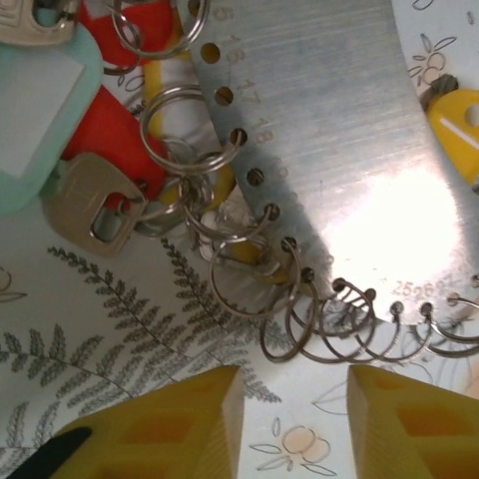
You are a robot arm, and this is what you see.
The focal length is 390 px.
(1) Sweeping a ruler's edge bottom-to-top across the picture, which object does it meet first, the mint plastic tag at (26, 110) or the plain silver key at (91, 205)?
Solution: the plain silver key
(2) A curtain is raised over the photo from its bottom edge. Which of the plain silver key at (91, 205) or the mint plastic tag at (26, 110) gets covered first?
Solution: the plain silver key
